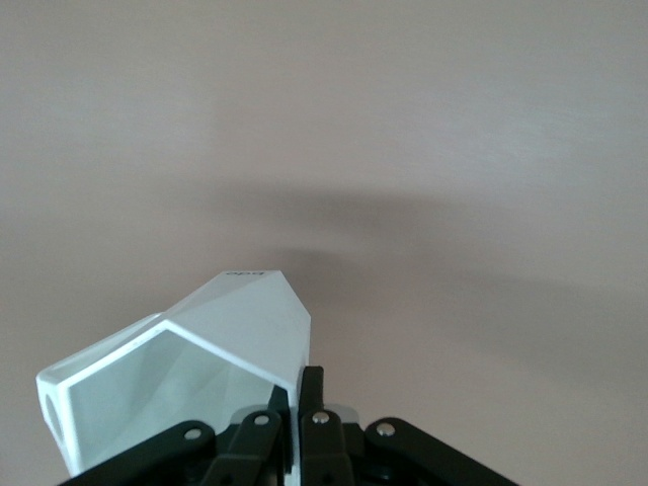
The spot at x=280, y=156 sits 36.4 cm from the camera.
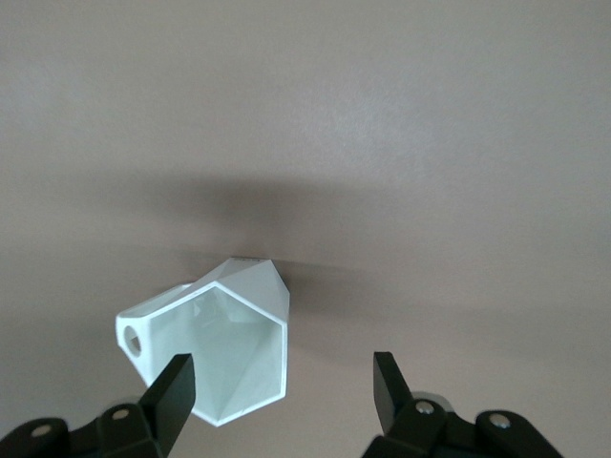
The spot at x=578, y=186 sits 27.1 cm from the camera.
